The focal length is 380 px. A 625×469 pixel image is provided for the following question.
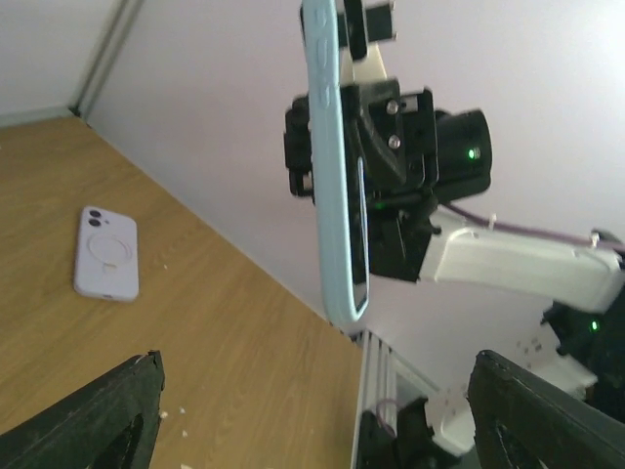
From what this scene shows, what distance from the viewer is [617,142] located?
0.595 m

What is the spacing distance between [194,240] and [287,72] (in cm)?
32.8

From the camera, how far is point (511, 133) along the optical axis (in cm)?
61.9

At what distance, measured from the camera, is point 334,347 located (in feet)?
2.374

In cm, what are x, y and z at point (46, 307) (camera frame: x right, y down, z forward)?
(-29.5, 7.7, 42.3)

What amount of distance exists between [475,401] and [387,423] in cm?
63.9

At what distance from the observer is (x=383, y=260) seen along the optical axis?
0.341 metres

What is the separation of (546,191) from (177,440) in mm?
667

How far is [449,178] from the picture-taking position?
1.023 ft

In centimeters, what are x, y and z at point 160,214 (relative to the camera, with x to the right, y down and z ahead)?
(-25.8, -4.1, 65.5)

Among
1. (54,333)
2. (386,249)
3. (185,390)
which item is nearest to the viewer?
(386,249)

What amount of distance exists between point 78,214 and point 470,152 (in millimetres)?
515

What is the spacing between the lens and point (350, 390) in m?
0.670

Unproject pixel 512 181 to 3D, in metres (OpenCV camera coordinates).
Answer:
(0.344, -0.098, 0.651)

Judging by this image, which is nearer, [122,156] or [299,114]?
[299,114]

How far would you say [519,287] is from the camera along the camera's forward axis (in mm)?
355

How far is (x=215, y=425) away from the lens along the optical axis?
1.510ft

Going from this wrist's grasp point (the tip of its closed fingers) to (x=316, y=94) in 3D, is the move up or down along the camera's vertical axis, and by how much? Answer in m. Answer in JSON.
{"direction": "up", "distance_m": 0.088}

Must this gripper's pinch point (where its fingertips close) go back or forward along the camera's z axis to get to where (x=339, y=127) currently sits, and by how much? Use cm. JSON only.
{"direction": "forward", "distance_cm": 4.6}

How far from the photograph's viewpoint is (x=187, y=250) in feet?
2.094

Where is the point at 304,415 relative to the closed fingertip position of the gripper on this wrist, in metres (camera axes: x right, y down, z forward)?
(-0.011, 0.227, 0.466)

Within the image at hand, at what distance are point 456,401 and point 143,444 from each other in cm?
47.8

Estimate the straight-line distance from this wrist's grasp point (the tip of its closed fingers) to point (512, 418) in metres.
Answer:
0.044

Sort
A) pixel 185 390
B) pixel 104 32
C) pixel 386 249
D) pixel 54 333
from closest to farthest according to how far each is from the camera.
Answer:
pixel 386 249, pixel 54 333, pixel 185 390, pixel 104 32

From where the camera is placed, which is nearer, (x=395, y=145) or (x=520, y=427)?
(x=520, y=427)

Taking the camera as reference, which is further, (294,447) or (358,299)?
(294,447)

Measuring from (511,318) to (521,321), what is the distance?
2.3 centimetres
